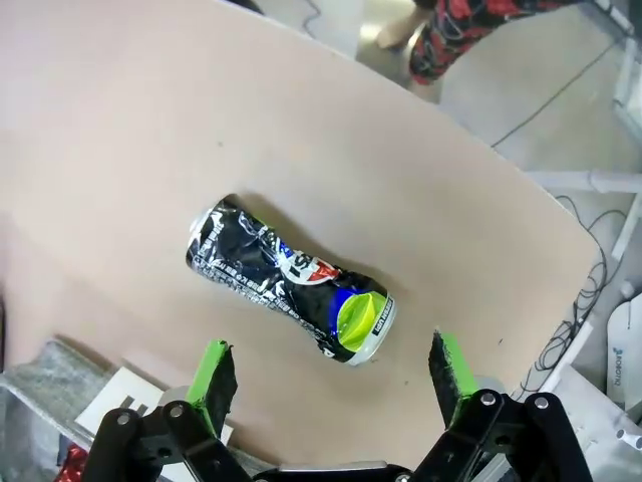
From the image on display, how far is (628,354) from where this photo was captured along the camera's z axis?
102.9cm

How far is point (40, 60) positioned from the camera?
0.759ft

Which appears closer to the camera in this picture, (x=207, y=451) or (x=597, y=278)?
(x=207, y=451)

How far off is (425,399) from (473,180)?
17.5 centimetres

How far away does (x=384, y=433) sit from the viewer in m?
0.276

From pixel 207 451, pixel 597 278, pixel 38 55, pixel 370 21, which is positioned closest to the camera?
pixel 207 451

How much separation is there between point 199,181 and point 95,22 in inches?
7.18

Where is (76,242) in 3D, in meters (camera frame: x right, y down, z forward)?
(-0.207, -0.004, 0.259)

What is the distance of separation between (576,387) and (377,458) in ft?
3.824

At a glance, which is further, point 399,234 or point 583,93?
point 583,93

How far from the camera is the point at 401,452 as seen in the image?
0.917ft

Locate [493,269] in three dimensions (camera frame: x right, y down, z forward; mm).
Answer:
(128, 16, 252)

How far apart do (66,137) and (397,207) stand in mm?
276

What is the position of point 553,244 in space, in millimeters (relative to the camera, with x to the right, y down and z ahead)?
(183, -3, 248)

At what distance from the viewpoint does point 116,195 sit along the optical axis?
0.823ft

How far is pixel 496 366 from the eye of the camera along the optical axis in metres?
0.265

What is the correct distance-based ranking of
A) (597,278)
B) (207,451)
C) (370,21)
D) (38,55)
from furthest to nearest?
(597,278)
(370,21)
(38,55)
(207,451)

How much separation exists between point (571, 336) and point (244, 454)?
132.8cm

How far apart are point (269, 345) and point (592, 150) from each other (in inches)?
52.94

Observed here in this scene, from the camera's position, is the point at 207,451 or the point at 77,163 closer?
the point at 207,451

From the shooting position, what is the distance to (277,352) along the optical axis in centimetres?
26.7

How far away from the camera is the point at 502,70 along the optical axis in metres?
1.000

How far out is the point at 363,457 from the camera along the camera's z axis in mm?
281
